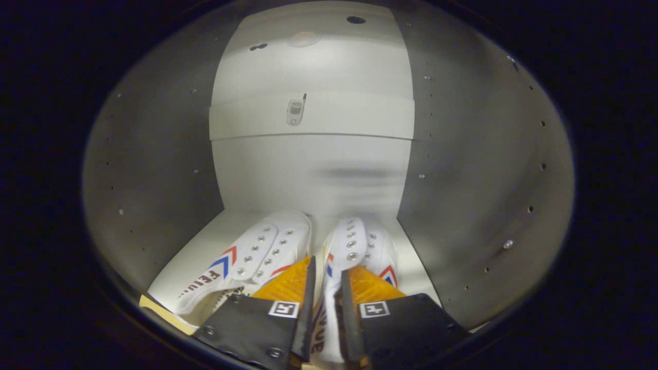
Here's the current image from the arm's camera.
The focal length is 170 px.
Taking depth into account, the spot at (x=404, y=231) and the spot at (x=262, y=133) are 0.283 m apart.
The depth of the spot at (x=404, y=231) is 0.250 m.
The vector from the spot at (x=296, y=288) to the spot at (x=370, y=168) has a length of 0.210 m.
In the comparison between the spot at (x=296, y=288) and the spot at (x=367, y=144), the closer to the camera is the spot at (x=296, y=288).
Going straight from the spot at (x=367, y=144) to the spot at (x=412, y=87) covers 0.135 m.
